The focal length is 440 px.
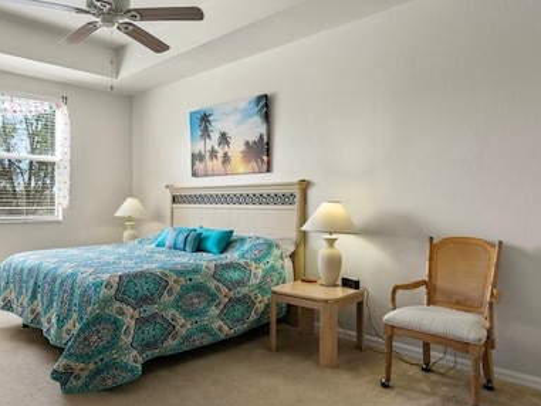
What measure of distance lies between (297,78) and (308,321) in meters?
2.13

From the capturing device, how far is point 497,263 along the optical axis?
9.62 feet

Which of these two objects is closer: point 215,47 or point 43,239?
point 215,47

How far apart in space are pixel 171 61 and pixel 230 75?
63 cm

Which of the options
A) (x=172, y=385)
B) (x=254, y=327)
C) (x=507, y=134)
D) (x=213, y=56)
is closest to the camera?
(x=172, y=385)

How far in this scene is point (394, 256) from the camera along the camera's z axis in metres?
3.50

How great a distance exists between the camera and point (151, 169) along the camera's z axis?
18.1 ft

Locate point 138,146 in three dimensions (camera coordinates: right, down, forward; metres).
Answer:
(-1.76, -0.75, 5.67)

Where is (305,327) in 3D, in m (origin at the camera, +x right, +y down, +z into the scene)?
(0.28, 1.04, 3.79)

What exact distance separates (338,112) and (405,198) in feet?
2.96

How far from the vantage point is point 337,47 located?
380cm

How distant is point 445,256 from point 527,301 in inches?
19.9

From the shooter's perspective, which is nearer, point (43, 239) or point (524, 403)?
point (524, 403)

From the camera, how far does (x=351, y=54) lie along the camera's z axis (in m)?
3.72

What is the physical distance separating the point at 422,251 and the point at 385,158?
0.75m

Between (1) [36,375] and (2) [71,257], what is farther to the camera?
(2) [71,257]

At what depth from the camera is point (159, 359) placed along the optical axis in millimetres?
2982

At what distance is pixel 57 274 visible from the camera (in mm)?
2886

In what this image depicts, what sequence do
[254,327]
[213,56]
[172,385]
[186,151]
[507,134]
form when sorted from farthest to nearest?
[186,151]
[213,56]
[254,327]
[507,134]
[172,385]

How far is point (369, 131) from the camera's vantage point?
11.9 feet

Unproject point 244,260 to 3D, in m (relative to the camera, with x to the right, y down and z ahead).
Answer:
(-0.22, 0.46, 3.53)

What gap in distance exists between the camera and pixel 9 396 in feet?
7.50

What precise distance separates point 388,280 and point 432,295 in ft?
1.41
